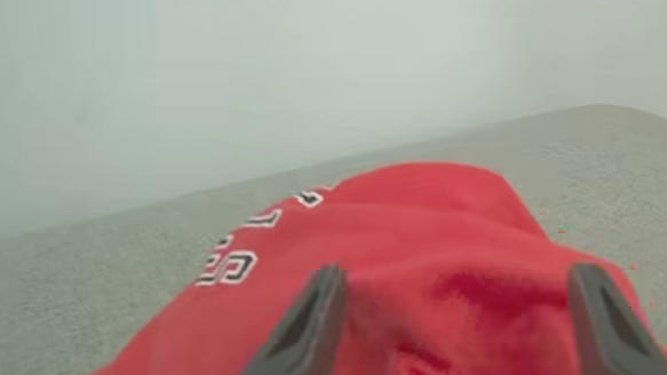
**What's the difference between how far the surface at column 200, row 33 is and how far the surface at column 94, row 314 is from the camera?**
Approximately 0.257 m.

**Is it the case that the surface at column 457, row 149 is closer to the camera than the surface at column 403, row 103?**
Yes

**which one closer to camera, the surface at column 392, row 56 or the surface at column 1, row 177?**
The surface at column 1, row 177 is closer.

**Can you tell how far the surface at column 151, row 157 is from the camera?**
Looks like 0.508 m.

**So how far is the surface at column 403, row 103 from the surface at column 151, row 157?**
About 0.252 m.

